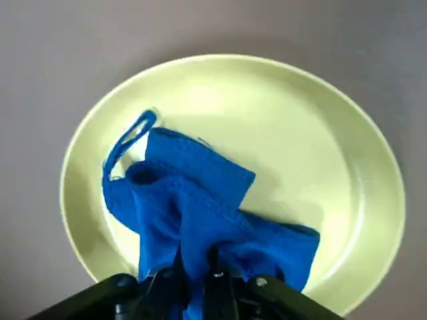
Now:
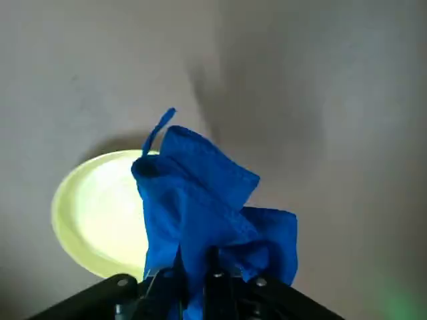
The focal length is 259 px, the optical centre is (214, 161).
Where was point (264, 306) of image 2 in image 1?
on the gripper
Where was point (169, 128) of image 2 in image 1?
moved
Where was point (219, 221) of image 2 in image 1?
moved
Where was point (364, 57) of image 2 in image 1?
out of view
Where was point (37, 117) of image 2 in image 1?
[47, 50]
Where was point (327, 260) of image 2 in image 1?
out of view
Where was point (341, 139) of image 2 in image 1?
out of view
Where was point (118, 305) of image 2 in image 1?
on the gripper
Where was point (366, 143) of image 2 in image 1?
out of view
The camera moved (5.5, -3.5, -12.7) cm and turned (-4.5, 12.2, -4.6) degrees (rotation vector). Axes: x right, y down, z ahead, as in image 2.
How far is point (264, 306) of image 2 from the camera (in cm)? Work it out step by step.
In image 1: it moves with the camera, so can't triangulate
Depth ≈ 9.4 cm
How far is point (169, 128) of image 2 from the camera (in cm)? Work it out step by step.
In image 1: it moved, so can't triangulate
Depth ≈ 13.5 cm
